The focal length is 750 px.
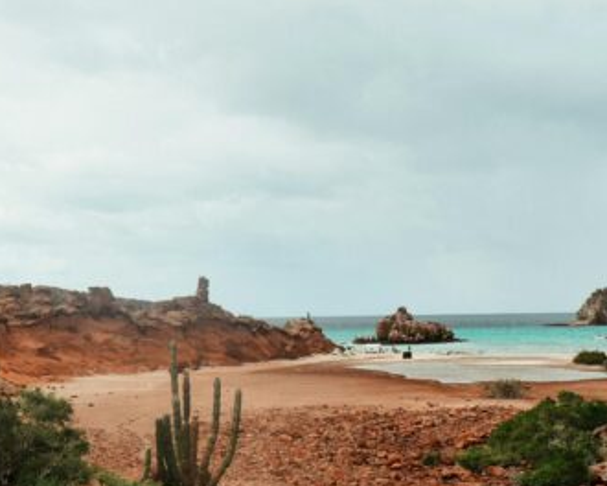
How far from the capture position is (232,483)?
16843 millimetres

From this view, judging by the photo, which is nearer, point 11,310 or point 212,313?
point 11,310

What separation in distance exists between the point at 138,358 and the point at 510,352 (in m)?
32.0

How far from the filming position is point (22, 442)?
1226cm

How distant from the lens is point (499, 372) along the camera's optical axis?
44.3m

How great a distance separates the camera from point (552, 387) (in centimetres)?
3441

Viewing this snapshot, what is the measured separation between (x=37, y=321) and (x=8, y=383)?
68.8ft

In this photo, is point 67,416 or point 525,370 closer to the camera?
point 67,416

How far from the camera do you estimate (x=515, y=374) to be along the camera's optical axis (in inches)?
1682

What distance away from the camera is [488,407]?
26.1m

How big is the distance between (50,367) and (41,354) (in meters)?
2.21

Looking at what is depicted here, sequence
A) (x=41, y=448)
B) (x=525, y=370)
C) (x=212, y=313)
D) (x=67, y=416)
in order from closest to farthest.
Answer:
(x=41, y=448) → (x=67, y=416) → (x=525, y=370) → (x=212, y=313)

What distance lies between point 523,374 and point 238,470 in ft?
93.0

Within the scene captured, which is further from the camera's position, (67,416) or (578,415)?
(578,415)

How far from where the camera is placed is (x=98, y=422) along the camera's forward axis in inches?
990

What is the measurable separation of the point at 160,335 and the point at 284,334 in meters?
14.2

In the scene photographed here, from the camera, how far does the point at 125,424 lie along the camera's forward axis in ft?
81.6

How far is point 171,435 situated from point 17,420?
3.30 m

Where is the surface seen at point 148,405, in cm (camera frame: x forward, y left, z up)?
(2971, 629, -660)

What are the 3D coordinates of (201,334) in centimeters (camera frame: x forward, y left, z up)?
(6442, 890, -798)

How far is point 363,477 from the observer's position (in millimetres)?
16879

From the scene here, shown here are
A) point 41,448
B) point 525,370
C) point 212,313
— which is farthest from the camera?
point 212,313

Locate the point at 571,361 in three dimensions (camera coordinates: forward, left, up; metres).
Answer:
(51.57, -18.32, -8.21)
